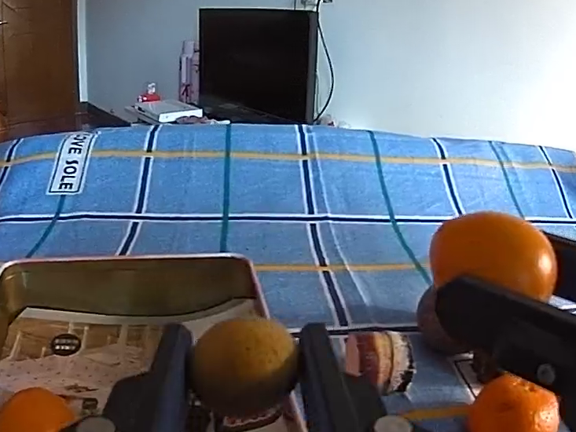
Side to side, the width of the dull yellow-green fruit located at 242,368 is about 0.025 m.
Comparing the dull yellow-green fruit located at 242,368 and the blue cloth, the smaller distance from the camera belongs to the dull yellow-green fruit.
